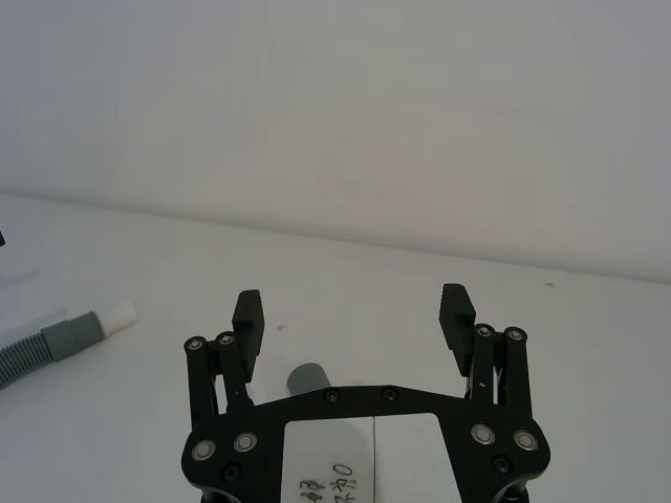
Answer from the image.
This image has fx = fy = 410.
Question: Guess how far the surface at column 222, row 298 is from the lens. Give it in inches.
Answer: 14.6 inches

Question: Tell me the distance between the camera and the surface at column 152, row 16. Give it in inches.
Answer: 16.0 inches

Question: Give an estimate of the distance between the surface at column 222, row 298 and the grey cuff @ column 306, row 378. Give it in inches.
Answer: 5.0 inches

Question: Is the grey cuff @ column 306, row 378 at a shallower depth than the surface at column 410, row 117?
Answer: yes

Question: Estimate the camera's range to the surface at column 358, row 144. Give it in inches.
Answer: 16.4 inches

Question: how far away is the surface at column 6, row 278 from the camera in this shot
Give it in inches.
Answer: 14.9 inches

